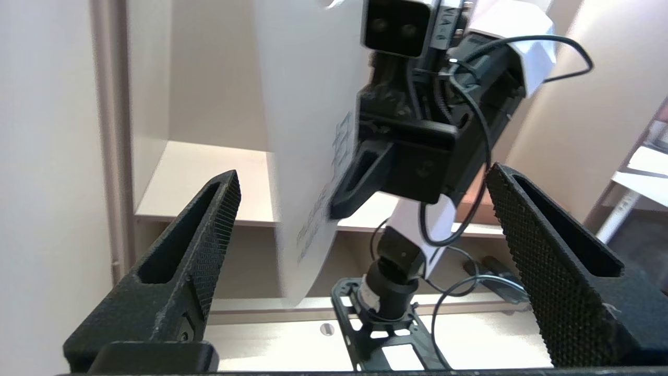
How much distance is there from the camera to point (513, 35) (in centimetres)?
36.3

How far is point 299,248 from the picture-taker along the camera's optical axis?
126 millimetres

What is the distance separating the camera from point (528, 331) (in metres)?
1.324

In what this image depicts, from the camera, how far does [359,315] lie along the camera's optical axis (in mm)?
529

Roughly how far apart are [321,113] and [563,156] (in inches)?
57.24

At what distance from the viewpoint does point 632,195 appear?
3.698 feet

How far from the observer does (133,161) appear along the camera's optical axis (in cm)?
72.0

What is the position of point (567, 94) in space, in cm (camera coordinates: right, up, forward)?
(89.1, 36.7, 124.9)

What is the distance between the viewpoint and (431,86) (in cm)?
27.1

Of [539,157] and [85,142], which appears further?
[539,157]

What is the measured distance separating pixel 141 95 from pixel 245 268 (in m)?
0.641

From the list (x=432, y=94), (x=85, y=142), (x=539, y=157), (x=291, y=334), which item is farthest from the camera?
(x=539, y=157)

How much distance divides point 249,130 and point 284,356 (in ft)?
2.438

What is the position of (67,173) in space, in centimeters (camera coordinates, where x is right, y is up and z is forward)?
(-37.9, 2.7, 48.8)

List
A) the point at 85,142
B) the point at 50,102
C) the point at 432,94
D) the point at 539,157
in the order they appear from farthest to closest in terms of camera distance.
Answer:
the point at 539,157 > the point at 85,142 > the point at 50,102 > the point at 432,94

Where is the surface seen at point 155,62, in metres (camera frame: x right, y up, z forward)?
(-0.436, 0.323, 0.844)

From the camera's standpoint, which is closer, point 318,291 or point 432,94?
point 432,94

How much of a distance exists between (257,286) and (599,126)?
129.9 cm

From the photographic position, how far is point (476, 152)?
431 millimetres

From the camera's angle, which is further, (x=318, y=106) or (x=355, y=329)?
(x=355, y=329)

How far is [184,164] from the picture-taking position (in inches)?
40.49

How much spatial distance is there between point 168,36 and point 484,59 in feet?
3.097

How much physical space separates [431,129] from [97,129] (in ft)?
2.038
